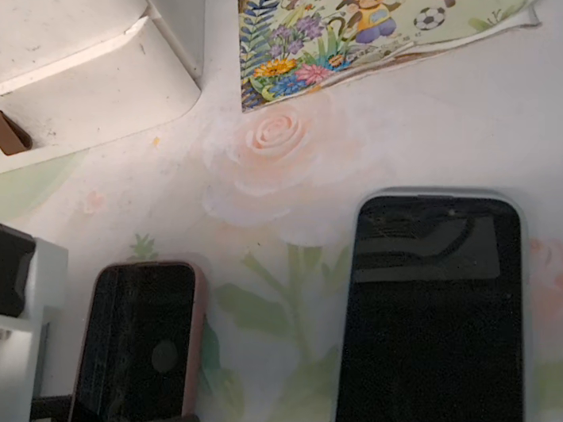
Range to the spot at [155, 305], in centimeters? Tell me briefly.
Looks like 30.7cm.
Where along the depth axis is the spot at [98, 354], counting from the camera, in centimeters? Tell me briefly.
The depth is 30.3cm.
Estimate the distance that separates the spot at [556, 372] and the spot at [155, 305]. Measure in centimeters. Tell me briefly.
My estimate is 18.8cm.
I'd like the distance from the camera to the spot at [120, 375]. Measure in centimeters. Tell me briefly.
Depth: 29.6cm.
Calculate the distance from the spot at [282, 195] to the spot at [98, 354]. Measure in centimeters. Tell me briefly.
Around 13.7cm, point to point.
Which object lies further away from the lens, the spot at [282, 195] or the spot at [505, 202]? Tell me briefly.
The farther one is the spot at [282, 195].
